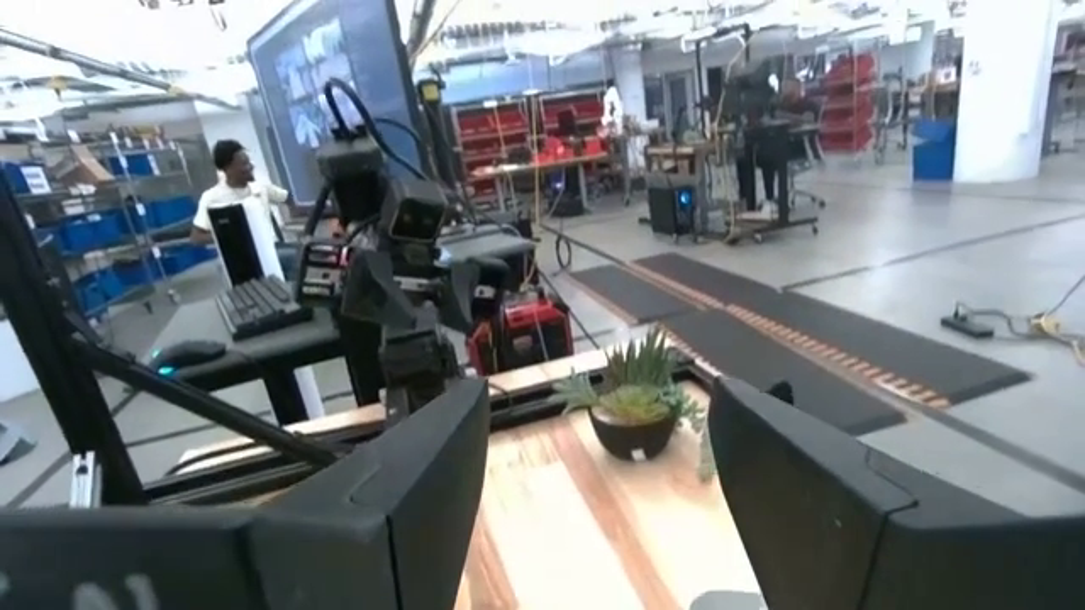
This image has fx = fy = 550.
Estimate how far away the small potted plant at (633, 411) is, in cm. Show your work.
True size ≈ 11.8 cm
Opposite edges: (607, 363), (657, 453)
Size in the image = √((657 - 607)² + (453 - 363)²) = 103 px
Distance = focal length · true size / size in the image = 550 · 11.8 / 103 = 63.0 cm
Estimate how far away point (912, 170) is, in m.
5.64
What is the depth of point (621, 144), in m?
5.39
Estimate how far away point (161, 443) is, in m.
2.68
